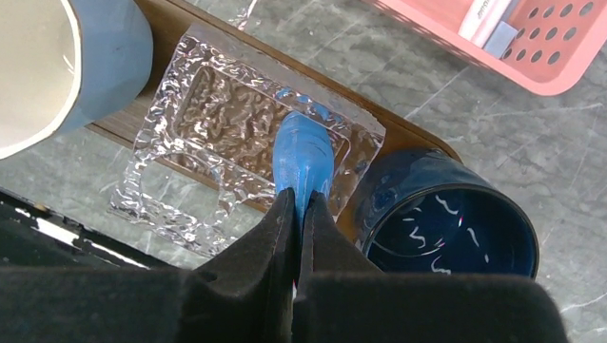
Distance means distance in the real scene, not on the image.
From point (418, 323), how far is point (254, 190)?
16.9cm

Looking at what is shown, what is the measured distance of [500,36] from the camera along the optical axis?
10.15 inches

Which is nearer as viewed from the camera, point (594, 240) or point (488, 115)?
point (488, 115)

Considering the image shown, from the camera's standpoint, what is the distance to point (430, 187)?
7.53 inches

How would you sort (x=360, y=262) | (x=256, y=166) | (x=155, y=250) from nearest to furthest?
(x=360, y=262), (x=256, y=166), (x=155, y=250)

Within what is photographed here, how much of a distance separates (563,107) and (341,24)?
17.6 cm

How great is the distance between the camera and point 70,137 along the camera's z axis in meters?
0.299

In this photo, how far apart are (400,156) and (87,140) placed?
22.0 cm

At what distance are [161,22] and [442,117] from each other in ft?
0.661

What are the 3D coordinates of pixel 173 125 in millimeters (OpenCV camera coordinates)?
(-58, -21, 186)

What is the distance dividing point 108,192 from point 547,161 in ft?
1.085

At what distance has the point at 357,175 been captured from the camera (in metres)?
0.196

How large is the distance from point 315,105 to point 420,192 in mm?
64

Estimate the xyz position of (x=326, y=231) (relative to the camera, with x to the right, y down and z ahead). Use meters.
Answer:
(0.006, 0.015, 0.103)

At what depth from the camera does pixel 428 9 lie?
0.887ft

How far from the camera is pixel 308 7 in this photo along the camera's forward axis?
273 mm

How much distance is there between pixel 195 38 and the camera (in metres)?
0.176

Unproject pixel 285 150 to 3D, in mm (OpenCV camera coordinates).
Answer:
(-7, -9, 166)

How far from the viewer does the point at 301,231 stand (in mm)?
113

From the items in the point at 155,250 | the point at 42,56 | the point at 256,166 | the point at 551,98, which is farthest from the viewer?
the point at 155,250

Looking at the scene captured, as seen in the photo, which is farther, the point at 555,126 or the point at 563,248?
the point at 563,248

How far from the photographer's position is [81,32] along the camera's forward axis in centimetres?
14.7

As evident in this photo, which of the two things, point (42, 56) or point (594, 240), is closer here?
point (42, 56)
